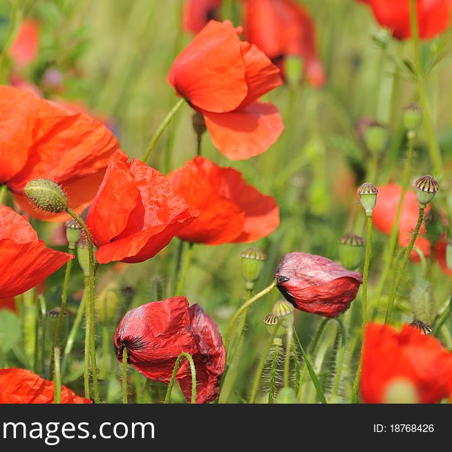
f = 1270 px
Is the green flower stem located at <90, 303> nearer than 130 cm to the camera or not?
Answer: Yes.
